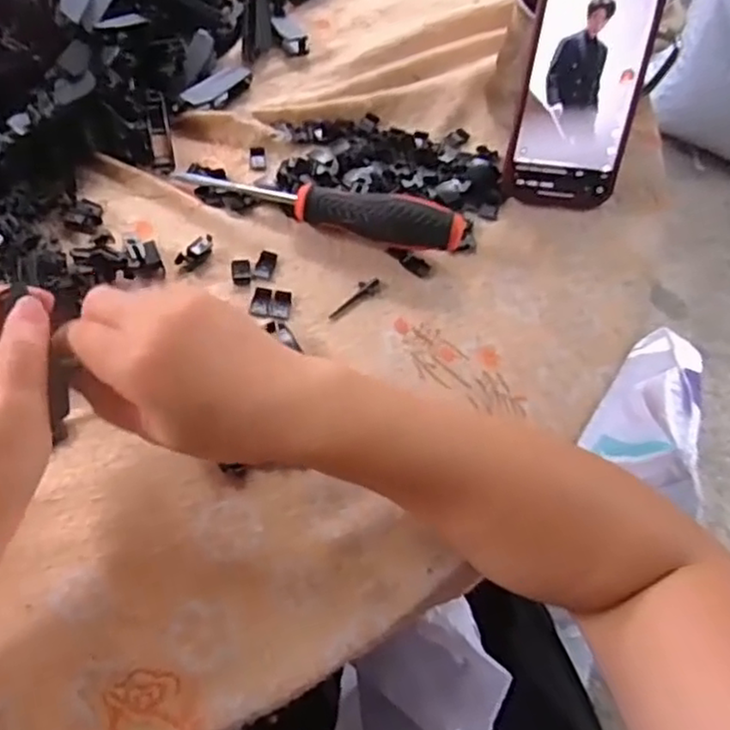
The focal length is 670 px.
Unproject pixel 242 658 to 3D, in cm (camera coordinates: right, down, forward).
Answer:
(-6.0, 13.9, 32.0)

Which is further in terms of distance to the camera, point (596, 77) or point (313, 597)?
point (596, 77)

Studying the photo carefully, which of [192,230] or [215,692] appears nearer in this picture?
[215,692]

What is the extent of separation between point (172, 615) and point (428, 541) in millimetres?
135

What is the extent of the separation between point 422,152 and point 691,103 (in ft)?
3.74

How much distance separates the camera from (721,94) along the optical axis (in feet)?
4.35

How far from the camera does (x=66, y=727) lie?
292mm

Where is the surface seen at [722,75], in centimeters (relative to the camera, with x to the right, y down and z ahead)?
(64.4, -53.4, 130.0)

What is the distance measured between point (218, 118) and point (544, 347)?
0.28 m

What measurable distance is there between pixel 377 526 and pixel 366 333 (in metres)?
0.12

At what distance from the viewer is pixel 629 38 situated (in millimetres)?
444

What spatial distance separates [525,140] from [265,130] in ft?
0.60

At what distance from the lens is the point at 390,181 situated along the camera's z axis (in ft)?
1.56

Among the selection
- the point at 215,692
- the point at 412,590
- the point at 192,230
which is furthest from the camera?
the point at 192,230

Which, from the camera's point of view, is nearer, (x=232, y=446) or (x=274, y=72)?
(x=232, y=446)

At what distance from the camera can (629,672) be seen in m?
0.32

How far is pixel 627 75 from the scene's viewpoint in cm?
44.9

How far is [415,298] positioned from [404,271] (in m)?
0.02

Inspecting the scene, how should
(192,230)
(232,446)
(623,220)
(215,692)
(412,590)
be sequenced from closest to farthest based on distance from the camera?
(232,446) → (215,692) → (412,590) → (192,230) → (623,220)

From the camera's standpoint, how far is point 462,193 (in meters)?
0.48

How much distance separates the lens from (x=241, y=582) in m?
0.34

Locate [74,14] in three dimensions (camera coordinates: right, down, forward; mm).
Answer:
(-215, -259, 460)

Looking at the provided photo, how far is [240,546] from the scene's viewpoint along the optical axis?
13.58 inches
